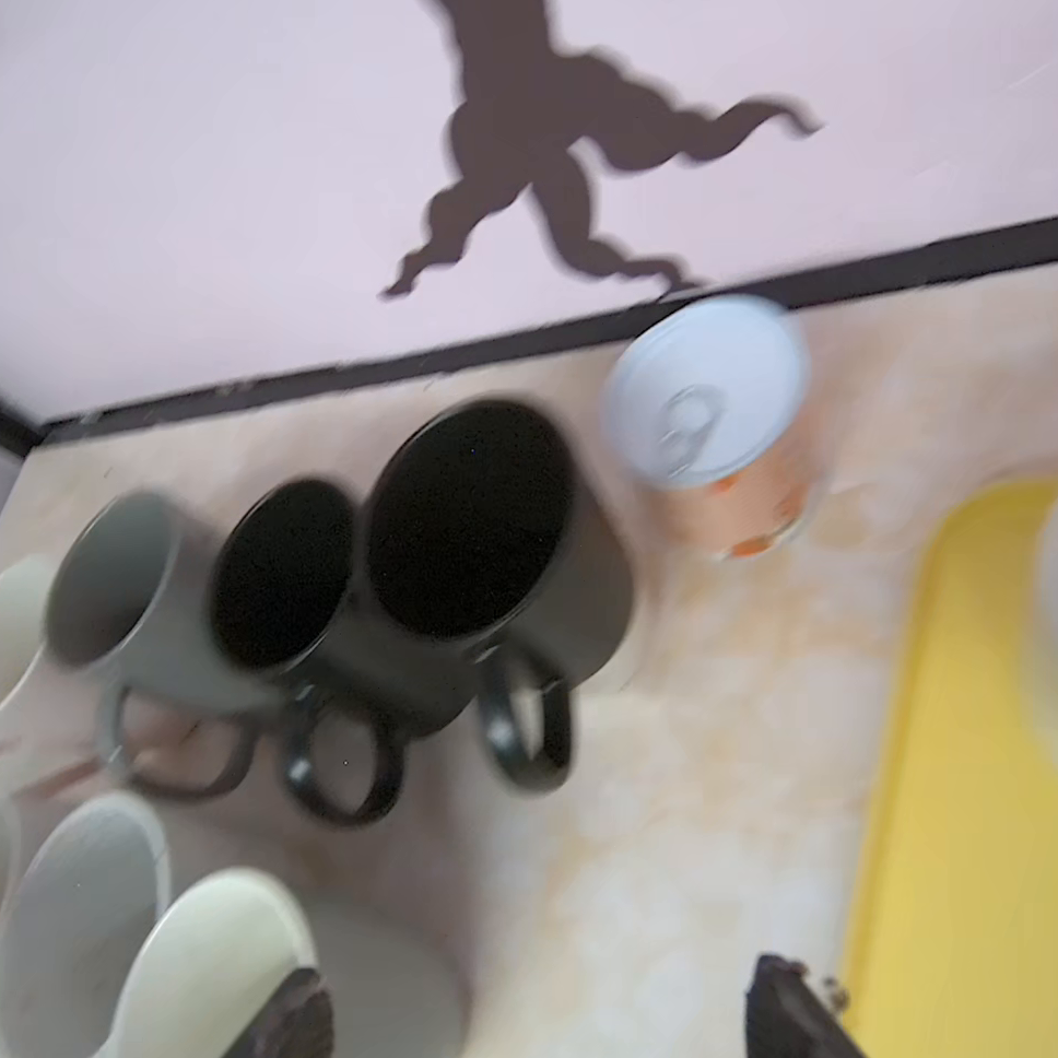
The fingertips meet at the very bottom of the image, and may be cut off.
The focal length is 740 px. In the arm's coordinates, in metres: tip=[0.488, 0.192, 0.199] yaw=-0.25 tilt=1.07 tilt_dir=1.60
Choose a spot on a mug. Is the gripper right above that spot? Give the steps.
Mug: at (555, 580)
Where the gripper would land: (785, 1024)
Offset right in the image ≈ -0.030 m
Offset up in the image ≈ 0.108 m
Image right, in the arm's axes = (cos(yaw), sin(yaw)) = (cos(-0.25), sin(-0.25)) = (0.969, -0.247)
Image up, in the arm's axes = (-sin(yaw), cos(yaw)) = (0.247, 0.969)
Move = offset right × image right + offset up × image up = -0.030 × (0.969, -0.247) + 0.108 × (0.247, 0.969) = (-0.002, 0.112) m
Goal = tip + move = (0.488, 0.192) + (-0.002, 0.112) = (0.486, 0.304) m
Length of the move = √((-0.002)² + 0.112²) = 0.112 m
Lined up (within 0.02 m)? 0.112 ≥ 0.02, so no
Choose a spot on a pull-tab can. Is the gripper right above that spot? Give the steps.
Pull-tab can: at (706, 402)
Where the gripper would land: (785, 1024)
Offset right in the image ≈ 0.017 m (as if seen from straight overhead; perspective puts the point's pixel left of the landing spot)
Offset up in the image ≈ 0.183 m
Image right, in the arm's axes = (cos(yaw), sin(yaw)) = (cos(-0.25), sin(-0.25)) = (0.969, -0.247)
Image up, in the arm's axes = (-sin(yaw), cos(yaw)) = (0.247, 0.969)
Move = offset right × image right + offset up × image up = 0.017 × (0.969, -0.247) + 0.183 × (0.247, 0.969) = (0.062, 0.173) m
Goal = tip + move = (0.488, 0.192) + (0.062, 0.173) = (0.550, 0.365) m
Length of the move = √(0.062² + 0.173²) = 0.184 m
Lined up (within 0.02 m)? 0.184 ≥ 0.02, so no
